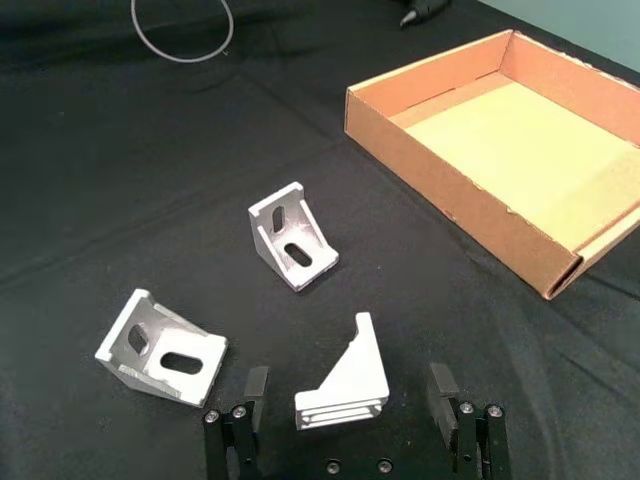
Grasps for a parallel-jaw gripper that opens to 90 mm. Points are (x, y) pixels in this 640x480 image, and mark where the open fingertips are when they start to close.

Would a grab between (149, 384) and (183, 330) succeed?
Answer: No

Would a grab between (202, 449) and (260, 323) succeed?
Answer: No

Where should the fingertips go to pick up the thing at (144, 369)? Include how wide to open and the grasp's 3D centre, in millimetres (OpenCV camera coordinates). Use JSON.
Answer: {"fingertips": [[138, 416], [192, 305]], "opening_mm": 58, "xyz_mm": [-74, 57, 193]}

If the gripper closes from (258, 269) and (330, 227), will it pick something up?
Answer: Yes

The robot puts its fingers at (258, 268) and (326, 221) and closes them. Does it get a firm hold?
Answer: Yes

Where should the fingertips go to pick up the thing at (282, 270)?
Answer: [[236, 275], [338, 212]]

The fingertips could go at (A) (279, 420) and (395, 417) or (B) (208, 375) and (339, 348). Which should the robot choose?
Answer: A

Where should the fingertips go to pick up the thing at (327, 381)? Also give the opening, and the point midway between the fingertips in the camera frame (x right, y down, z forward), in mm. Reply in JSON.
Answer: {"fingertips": [[274, 391], [408, 372]], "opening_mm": 66, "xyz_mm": [12, 69, 192]}

